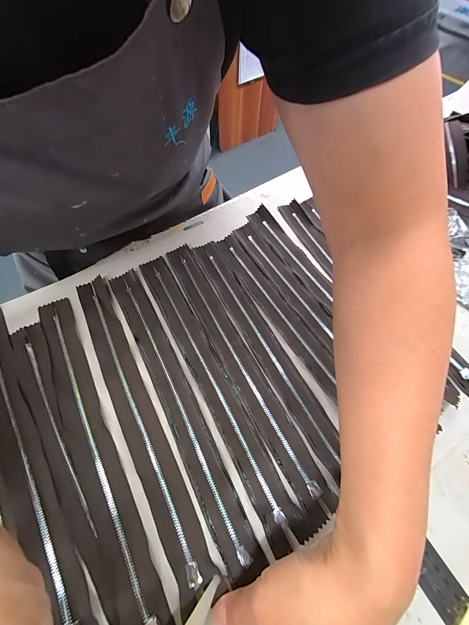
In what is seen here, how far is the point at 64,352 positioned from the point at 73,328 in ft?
0.09

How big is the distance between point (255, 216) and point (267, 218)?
0.02 m

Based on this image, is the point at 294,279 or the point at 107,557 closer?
the point at 107,557

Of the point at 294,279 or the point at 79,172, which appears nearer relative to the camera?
the point at 79,172

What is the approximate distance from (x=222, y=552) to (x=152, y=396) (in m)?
0.14

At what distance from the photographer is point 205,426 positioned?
0.782ft

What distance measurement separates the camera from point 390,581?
0.397ft

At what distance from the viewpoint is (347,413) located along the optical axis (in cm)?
16.5

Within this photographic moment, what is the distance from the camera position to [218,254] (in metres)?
0.32

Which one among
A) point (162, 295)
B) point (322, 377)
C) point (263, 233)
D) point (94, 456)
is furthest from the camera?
point (263, 233)

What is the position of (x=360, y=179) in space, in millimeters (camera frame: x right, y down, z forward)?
(79, -83, 155)

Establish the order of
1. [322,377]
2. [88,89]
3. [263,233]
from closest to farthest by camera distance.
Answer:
[88,89]
[322,377]
[263,233]

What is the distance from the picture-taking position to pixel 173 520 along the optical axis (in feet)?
0.67

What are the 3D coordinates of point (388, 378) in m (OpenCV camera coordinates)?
(0.091, 0.039, 0.146)

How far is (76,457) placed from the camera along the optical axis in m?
0.21

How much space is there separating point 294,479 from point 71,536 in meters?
0.19

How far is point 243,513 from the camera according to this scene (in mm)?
212

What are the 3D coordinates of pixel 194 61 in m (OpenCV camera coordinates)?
(-0.027, -0.167, 0.165)

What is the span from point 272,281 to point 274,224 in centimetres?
9.3

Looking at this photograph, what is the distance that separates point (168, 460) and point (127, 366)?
9.8 centimetres

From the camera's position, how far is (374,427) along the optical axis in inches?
5.67

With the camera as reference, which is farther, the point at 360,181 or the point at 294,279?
the point at 294,279

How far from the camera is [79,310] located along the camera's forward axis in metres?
0.28
